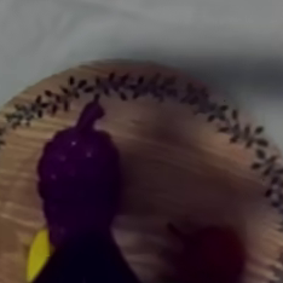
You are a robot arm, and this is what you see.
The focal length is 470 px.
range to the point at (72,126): 15.4 inches
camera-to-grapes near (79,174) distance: 14.2 inches
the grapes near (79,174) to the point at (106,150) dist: 1.2 inches
